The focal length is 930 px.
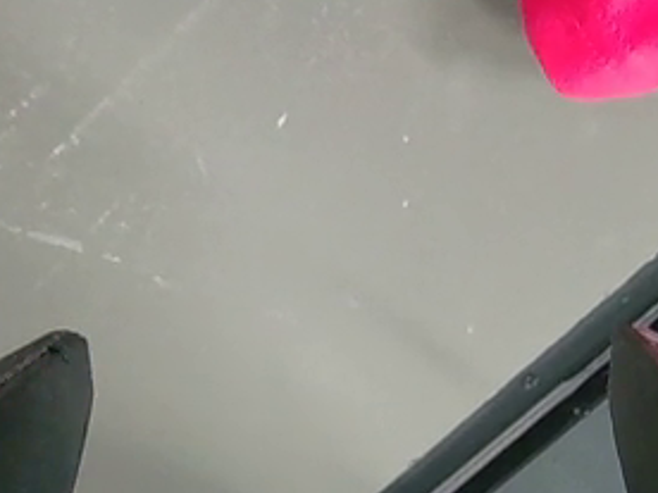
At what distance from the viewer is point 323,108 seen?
0.907 ft

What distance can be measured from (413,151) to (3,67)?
123 millimetres

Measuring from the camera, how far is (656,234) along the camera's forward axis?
0.332m

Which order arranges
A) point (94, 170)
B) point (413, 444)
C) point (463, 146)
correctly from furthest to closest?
point (413, 444) > point (463, 146) > point (94, 170)

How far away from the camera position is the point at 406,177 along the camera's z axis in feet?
0.971

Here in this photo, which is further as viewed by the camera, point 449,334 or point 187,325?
point 449,334

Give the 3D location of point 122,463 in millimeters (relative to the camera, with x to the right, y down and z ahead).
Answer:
(-73, 76, 330)

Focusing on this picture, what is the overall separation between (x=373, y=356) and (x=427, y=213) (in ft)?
0.193

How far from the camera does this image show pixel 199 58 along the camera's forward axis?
0.260m

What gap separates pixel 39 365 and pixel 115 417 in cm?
19.9

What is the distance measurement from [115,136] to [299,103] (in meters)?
0.054

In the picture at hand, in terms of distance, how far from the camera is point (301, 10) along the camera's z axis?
0.259 metres

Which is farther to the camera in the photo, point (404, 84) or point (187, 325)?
point (187, 325)

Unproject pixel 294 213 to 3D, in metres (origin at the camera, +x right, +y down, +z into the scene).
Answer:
(-0.011, -0.011, 0.293)

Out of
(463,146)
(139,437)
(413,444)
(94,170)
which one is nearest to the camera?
(94,170)

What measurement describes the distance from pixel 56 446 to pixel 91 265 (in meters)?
0.158

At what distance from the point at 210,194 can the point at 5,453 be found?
6.82 inches

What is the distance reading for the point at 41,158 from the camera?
264 millimetres

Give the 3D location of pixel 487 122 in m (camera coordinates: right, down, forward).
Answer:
(0.050, -0.039, 0.292)

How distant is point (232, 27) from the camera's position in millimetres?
257

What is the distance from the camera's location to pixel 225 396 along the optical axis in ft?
1.066

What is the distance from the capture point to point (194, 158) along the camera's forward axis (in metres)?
0.275

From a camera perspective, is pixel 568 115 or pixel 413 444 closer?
pixel 568 115
